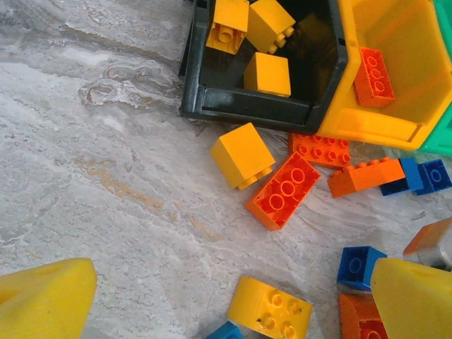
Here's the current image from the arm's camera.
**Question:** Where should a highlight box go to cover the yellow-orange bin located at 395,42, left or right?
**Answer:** right

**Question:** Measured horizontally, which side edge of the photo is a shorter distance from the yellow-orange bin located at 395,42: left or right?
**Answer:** right

